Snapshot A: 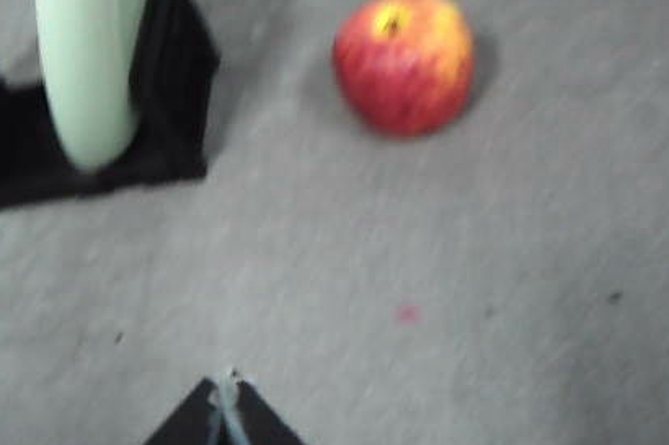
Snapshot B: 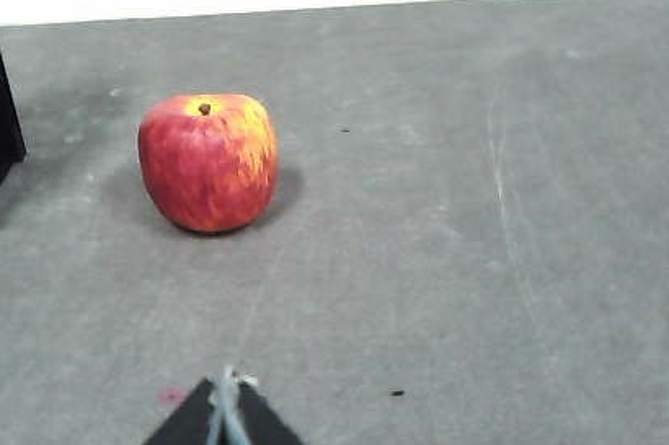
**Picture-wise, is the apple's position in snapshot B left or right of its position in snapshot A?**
left

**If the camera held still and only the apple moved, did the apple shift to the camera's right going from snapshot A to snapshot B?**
no

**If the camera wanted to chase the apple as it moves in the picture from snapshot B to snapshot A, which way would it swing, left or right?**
right

